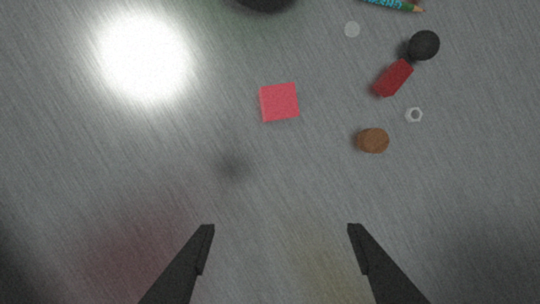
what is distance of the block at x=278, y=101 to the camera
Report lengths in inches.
Looks like 17.3 in.
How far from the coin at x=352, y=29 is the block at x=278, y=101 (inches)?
That's roughly 6.0 in.
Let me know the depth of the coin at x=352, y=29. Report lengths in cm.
Roughly 48.7 cm.
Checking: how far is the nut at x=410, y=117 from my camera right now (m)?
It's about 0.492 m away.
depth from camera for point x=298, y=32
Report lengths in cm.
Roughly 48.1 cm from the viewpoint.
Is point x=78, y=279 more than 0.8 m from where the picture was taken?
no
